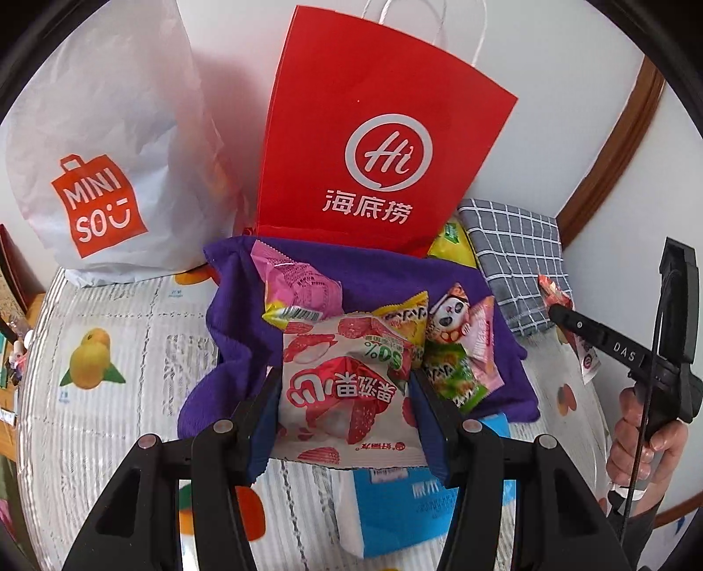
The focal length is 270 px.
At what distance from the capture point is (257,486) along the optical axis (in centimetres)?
16.7

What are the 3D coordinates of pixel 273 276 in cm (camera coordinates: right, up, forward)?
(-6.1, 2.4, 22.1)

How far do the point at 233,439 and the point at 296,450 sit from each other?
3.0 centimetres

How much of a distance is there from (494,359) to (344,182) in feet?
0.89

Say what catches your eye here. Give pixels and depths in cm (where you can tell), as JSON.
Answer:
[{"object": "fruit-print table cover", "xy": [110, 352]}, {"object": "purple cloth", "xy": [237, 334], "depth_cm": 21.3}, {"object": "red paper bag", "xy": [374, 141], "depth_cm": 20.7}, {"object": "white Miniso bag", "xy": [101, 167]}]

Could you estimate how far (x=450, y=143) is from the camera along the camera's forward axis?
214 mm

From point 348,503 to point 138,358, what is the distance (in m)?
0.21

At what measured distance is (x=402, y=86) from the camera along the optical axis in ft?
0.54

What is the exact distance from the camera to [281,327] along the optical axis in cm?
19.5

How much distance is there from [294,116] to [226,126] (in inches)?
5.26

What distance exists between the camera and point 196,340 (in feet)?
0.72

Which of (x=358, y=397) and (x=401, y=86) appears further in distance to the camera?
(x=401, y=86)

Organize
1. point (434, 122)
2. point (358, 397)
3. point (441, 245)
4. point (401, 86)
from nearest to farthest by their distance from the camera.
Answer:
point (358, 397) → point (401, 86) → point (434, 122) → point (441, 245)

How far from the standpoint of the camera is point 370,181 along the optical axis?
243 mm

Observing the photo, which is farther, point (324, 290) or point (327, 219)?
point (327, 219)

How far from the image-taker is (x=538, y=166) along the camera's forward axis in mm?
378

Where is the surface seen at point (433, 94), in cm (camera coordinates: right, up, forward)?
(7.5, 18.1, 17.1)

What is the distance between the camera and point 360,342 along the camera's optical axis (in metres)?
0.12
